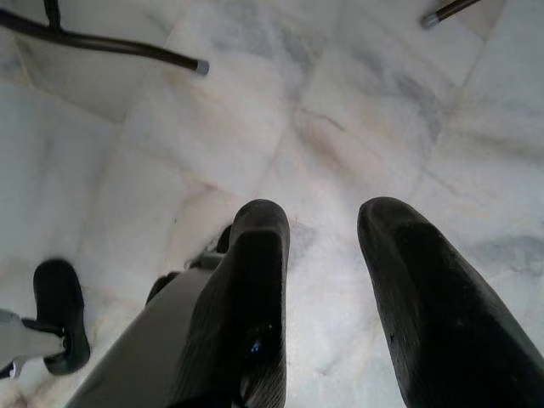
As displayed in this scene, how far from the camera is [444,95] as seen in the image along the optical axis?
0.69 metres

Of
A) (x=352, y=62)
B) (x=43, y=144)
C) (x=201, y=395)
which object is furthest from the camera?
(x=352, y=62)

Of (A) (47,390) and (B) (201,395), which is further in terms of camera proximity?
(A) (47,390)

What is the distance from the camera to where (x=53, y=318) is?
1.921 ft

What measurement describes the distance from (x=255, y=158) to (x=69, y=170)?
322mm

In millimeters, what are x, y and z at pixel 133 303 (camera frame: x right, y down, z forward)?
(-241, 180, 608)

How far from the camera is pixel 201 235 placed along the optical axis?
2.034ft

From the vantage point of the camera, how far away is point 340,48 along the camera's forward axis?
2.186ft

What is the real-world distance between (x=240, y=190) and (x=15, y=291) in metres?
0.42

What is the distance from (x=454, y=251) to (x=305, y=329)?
0.62m

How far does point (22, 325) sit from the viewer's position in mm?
488

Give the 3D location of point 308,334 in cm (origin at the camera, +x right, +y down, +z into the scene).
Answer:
(6.9, 24.9, 64.4)

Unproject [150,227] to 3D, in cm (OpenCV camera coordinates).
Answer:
(-21.3, 4.7, 61.1)

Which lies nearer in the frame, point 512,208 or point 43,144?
point 43,144

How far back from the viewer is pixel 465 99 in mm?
695

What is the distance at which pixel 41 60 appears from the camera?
59.2cm

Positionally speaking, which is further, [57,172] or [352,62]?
[352,62]

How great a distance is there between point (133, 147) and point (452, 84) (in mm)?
630

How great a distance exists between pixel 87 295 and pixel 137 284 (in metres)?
0.09

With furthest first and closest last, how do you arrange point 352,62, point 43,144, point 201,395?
1. point 352,62
2. point 43,144
3. point 201,395

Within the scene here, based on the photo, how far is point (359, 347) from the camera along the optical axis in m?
0.65

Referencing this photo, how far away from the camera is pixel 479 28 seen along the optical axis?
2.323 feet

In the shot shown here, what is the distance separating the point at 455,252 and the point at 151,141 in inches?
23.96
